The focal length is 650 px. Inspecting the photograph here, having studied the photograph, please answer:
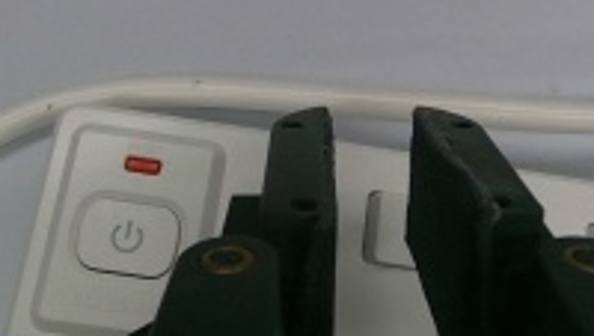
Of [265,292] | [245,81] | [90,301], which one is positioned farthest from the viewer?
[245,81]

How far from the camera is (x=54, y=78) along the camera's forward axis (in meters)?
0.15

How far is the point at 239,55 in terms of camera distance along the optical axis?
0.16 meters

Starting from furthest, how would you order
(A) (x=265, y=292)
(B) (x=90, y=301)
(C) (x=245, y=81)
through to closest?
(C) (x=245, y=81), (B) (x=90, y=301), (A) (x=265, y=292)

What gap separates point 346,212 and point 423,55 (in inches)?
2.18

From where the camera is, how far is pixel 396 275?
12.1 centimetres

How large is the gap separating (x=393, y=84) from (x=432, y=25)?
0.02m

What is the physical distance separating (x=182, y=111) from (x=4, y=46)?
0.05 metres

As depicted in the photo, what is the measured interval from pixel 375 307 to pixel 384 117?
4.3 cm

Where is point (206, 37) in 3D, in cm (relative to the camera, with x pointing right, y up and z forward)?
(-2.2, 3.2, 15.8)

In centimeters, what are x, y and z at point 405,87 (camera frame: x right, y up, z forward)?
(2.7, 2.0, 15.7)

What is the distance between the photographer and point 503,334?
0.247ft

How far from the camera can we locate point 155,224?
0.12m

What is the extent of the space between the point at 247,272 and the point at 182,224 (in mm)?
54

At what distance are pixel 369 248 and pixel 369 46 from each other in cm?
5.9

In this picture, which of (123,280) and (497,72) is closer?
(123,280)

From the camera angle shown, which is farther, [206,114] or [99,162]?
[206,114]

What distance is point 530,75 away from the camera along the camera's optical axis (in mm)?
159

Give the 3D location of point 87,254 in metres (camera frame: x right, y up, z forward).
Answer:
(-0.037, -0.015, 0.118)

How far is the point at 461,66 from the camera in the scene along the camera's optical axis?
0.16 m

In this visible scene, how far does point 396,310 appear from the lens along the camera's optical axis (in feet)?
0.39

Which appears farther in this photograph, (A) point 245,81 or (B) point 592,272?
(A) point 245,81

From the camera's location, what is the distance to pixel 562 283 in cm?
6.7
